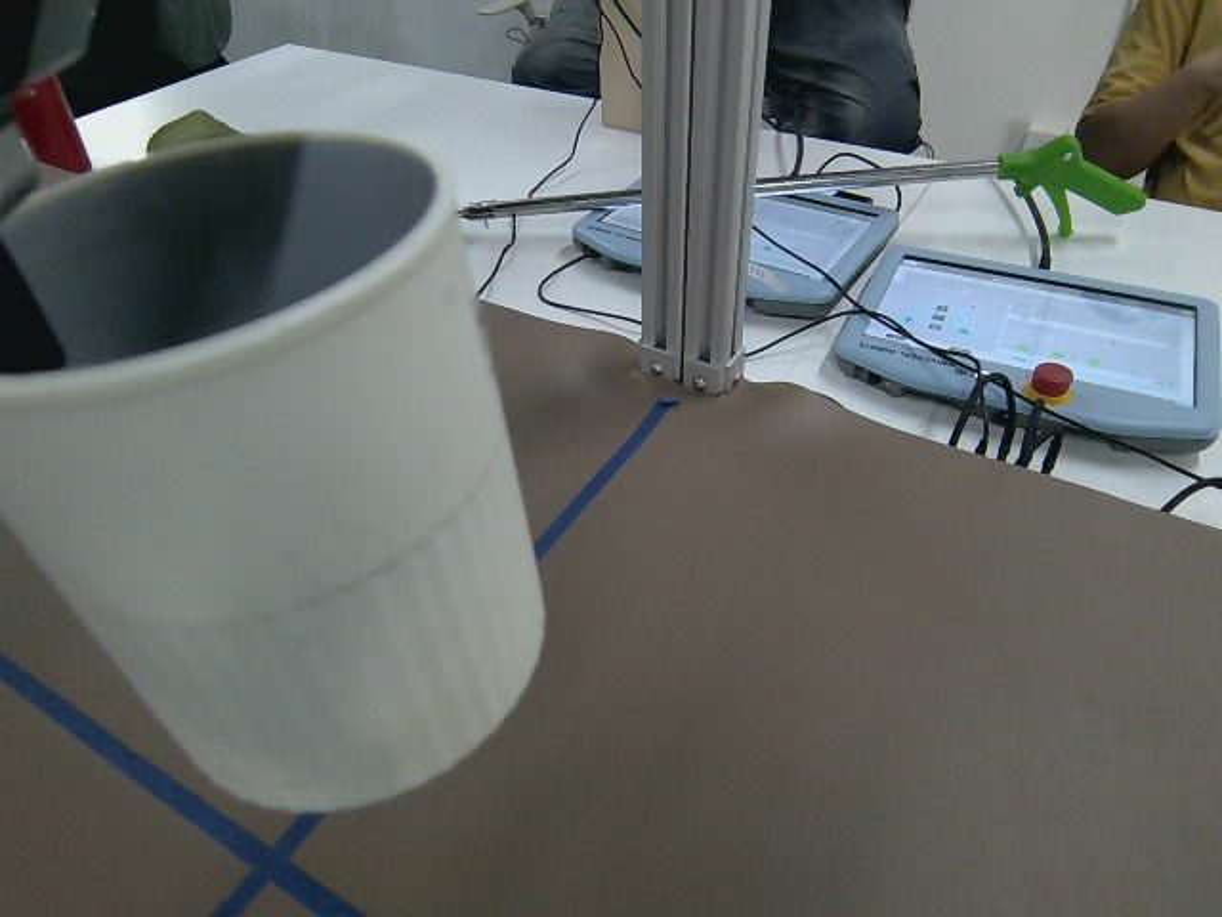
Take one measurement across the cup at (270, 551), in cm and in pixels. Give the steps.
Actual size ≈ 12.7 cm
Endpoints: (180, 150), (329, 809)
Size in pixels = √((329 - 180)² + (809 - 150)²) = 676 px
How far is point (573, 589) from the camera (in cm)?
47.2
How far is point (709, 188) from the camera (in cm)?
50.5
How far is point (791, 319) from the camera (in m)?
0.85
